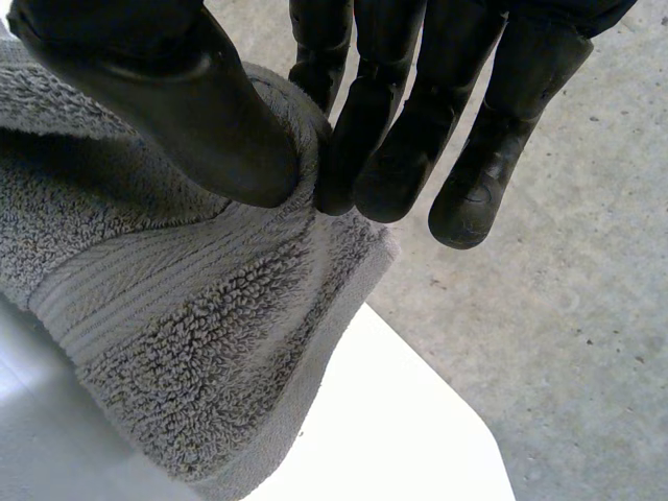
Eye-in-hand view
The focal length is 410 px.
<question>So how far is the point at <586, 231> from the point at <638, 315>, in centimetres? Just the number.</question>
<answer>15.0</answer>
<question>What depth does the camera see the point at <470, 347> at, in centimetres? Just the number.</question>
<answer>67.5</answer>
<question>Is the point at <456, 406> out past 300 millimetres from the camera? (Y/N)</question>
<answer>Y.</answer>
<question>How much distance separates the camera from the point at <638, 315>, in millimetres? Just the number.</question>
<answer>617</answer>
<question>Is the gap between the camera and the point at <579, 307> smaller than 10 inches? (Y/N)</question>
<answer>N.</answer>
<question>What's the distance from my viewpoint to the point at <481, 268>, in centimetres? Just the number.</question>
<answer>65.8</answer>
